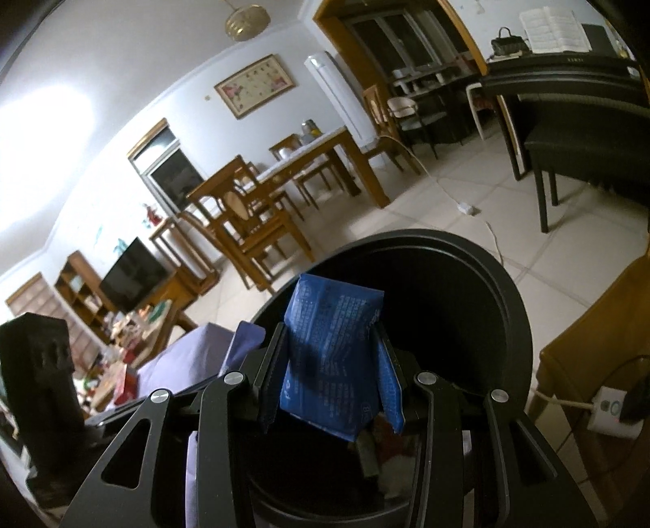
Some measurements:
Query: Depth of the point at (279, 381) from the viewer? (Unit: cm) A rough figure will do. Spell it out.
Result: nine centimetres
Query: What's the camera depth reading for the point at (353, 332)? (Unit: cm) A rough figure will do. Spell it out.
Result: eleven centimetres
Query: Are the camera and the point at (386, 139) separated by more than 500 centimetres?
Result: no
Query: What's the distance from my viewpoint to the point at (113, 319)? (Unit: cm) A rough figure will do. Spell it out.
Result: two hundred seventy-six centimetres
